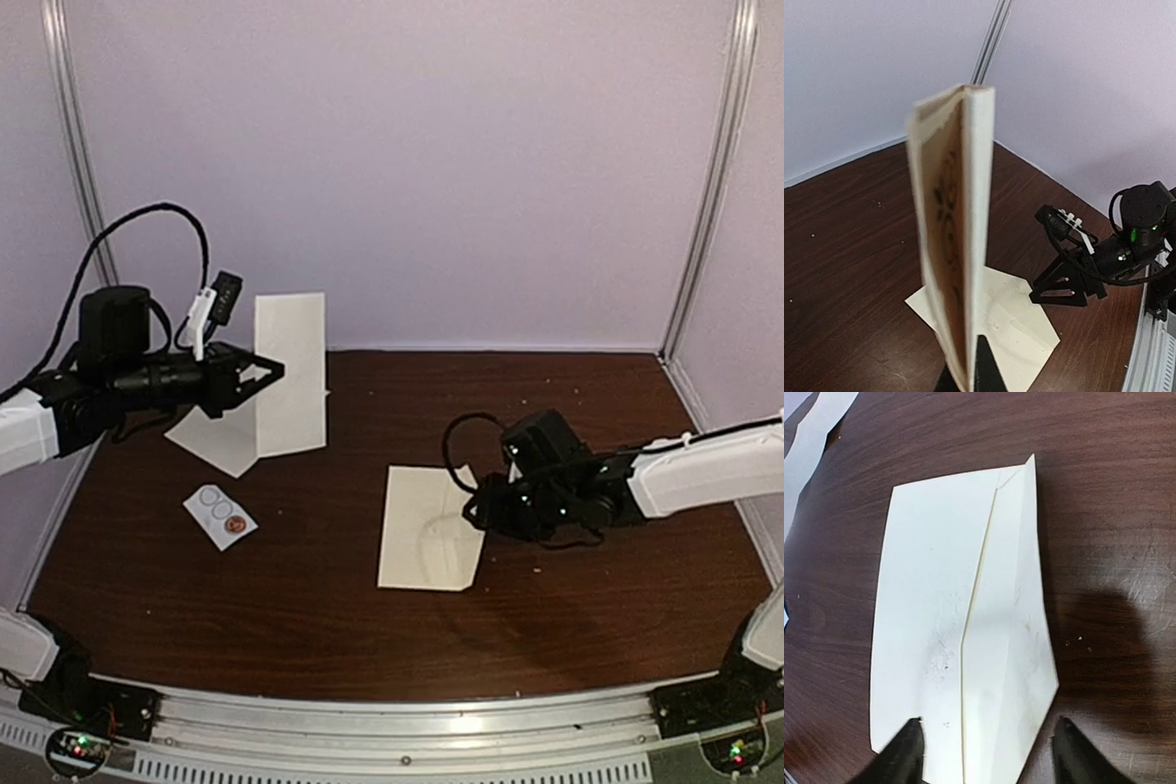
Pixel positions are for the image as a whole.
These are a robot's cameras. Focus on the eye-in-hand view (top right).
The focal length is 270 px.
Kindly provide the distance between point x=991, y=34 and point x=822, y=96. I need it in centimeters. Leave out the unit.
55.0

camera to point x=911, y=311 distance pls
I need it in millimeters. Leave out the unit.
361

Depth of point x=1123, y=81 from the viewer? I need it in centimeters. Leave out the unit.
63.0

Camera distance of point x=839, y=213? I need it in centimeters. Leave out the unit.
44.6

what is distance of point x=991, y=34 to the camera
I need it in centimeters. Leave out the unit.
74.9

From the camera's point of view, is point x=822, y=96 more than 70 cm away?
no

